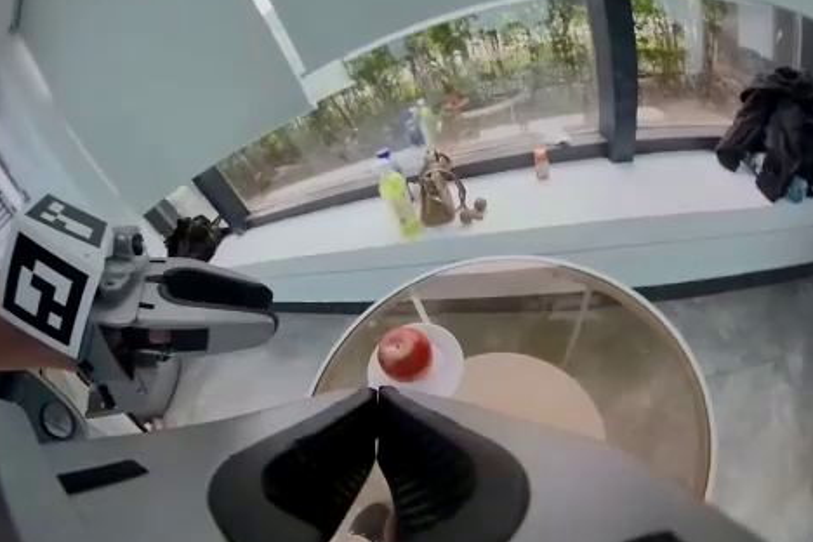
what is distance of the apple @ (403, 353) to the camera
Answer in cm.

36.4 centimetres

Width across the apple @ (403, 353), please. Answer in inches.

3.2 inches

